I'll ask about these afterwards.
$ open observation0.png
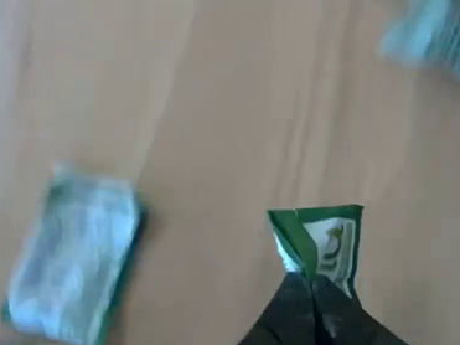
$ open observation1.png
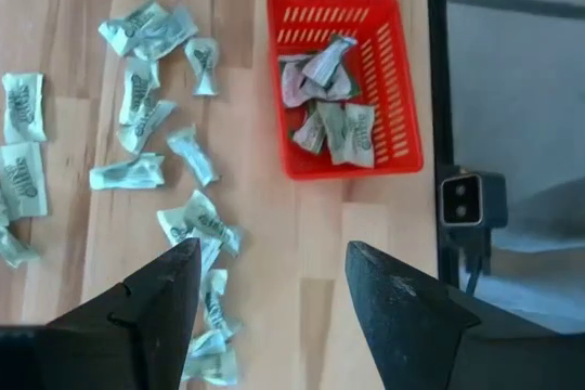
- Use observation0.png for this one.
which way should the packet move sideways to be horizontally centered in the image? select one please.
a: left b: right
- b
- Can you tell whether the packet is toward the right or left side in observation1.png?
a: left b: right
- a
